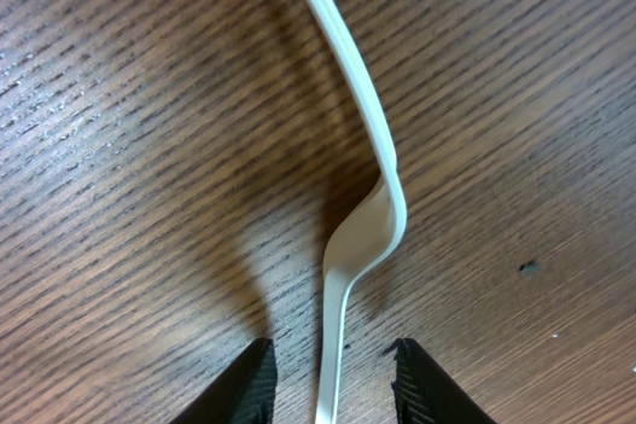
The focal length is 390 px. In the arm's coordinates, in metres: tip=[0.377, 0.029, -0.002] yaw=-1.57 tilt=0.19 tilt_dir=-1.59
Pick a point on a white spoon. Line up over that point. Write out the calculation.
White spoon: at (366, 237)
Spot straight below the gripper: (326, 325)
Error right in the picture ≈ 0.010 m
Error up in the picture ≈ 0.026 m
Picture right, in the arm's axes = (cos(yaw), sin(yaw)) = (cos(-1.57), sin(-1.57)) = (0.001, -1.000)
Picture up, in the arm's axes = (-sin(yaw), cos(yaw)) = (1.000, 0.001)
Move = error right × picture right + error up × picture up = 0.010 × (0.001, -1.000) + 0.026 × (1.000, 0.001) = (0.026, -0.010) m
Goal = tip + move = (0.377, 0.029) + (0.026, -0.010) = (0.403, 0.019) m
Length of the move = √(0.026² + (-0.010)²) = 0.028 m
Already lined up (within 0.02 m)? 0.028 ≥ 0.02, so no
